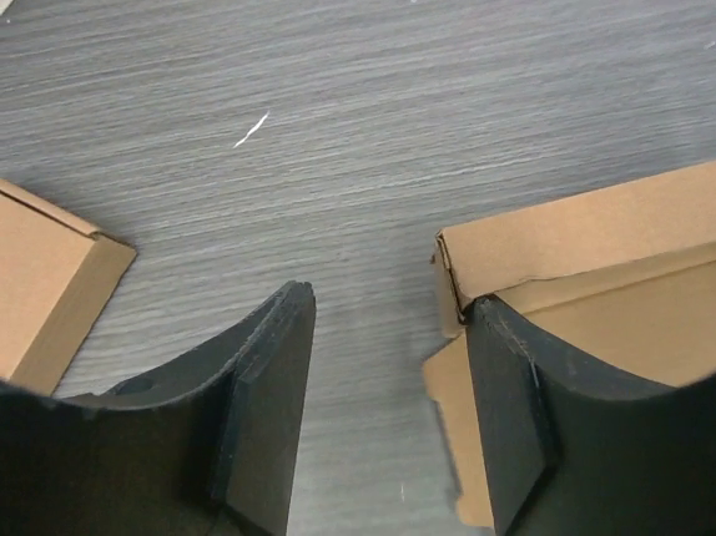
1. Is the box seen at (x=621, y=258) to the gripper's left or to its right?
right
